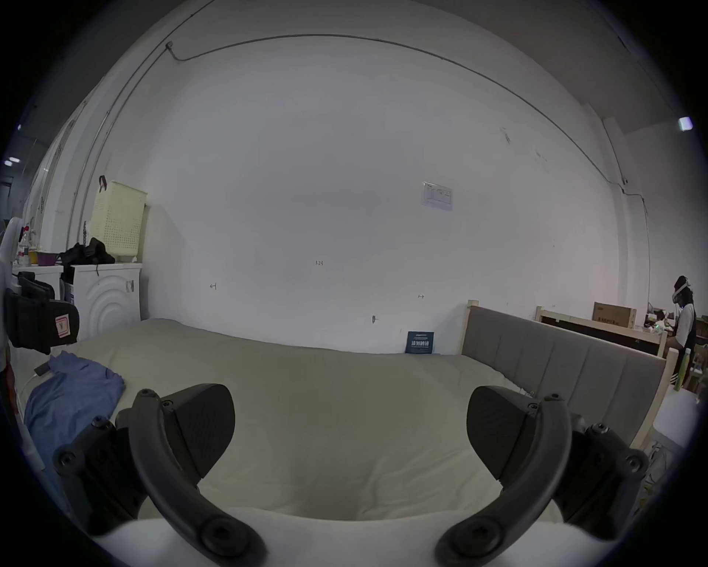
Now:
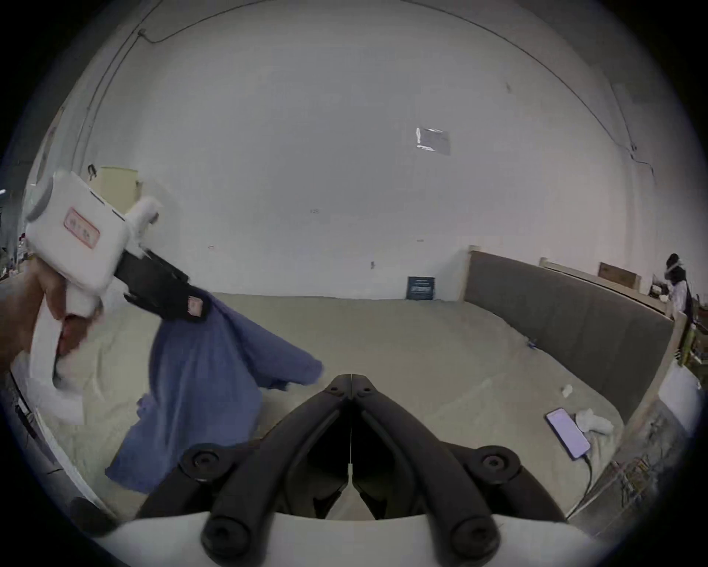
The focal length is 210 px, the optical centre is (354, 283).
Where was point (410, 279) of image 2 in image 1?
[410, 334]
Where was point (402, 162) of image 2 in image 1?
[406, 218]
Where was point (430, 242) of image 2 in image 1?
[430, 297]
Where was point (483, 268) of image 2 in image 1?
[481, 323]
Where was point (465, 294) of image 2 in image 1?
[463, 348]
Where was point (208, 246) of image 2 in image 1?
[210, 286]
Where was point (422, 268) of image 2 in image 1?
[422, 323]
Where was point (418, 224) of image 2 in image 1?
[419, 280]
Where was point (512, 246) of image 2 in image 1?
[509, 297]
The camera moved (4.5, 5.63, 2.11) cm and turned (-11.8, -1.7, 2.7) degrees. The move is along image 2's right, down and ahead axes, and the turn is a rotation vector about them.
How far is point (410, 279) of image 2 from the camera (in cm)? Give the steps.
In image 1: (410, 334)
Lens distortion: small
Corrected for the turn = (410, 334) rotated by (11.8, 1.7, -2.7) degrees = (416, 287)
Shift in y = 287 - 279 = 8 px, too small to triangulate
Depth ≈ 123.2 cm
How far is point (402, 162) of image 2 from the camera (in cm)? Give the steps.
In image 1: (406, 218)
Lens distortion: too large to triangulate
Depth ≈ 105.3 cm
